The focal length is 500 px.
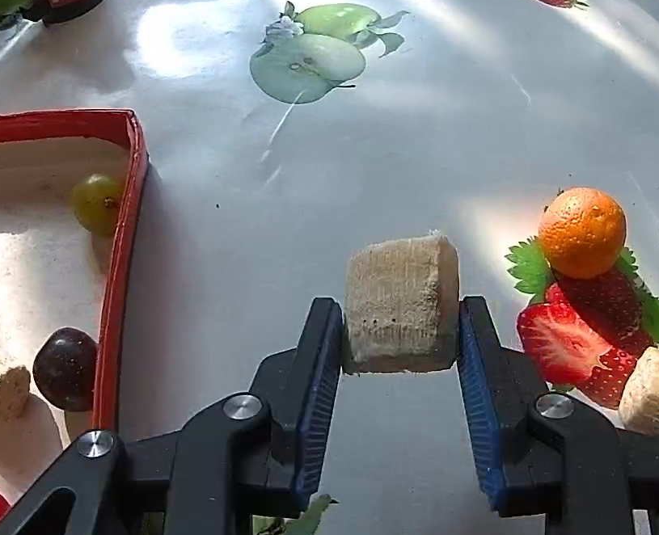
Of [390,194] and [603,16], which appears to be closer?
[390,194]

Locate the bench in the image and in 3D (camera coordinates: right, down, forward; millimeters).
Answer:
[503,107], at (85, -78, 225)

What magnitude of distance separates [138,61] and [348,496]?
24.4 cm

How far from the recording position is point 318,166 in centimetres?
21.2

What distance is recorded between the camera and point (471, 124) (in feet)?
0.72

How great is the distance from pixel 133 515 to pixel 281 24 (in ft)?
0.86

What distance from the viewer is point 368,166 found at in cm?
21.1

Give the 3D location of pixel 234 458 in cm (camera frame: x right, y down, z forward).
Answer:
(-1.6, 3.1, 7.6)

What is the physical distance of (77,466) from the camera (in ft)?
0.23

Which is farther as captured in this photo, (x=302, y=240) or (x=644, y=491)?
(x=302, y=240)

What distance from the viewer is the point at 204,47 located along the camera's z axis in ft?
0.84

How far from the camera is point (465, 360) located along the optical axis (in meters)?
0.10

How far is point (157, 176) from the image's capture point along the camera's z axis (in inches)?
8.37

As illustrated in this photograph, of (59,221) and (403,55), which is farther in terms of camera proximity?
(403,55)

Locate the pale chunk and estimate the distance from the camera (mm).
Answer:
(399, 305), 110 mm

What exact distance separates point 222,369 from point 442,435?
77mm

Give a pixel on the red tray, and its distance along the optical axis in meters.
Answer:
[119,268], 0.160 meters

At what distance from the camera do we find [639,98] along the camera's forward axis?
227 mm

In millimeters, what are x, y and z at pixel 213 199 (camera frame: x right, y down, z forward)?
(-49, -28, 206)
